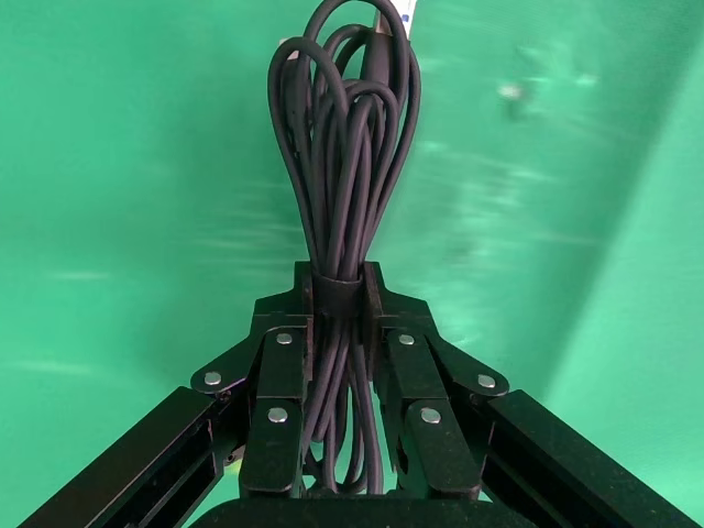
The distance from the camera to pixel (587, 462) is 3.5 in.
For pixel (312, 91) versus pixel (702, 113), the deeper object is pixel (702, 113).
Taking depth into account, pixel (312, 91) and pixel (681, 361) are 7.1 in apart.
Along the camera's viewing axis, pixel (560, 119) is 7.1 in out.
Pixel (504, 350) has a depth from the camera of 7.8 in.
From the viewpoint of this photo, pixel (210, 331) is 7.5 in away.
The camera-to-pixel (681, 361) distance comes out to 8.0 in.
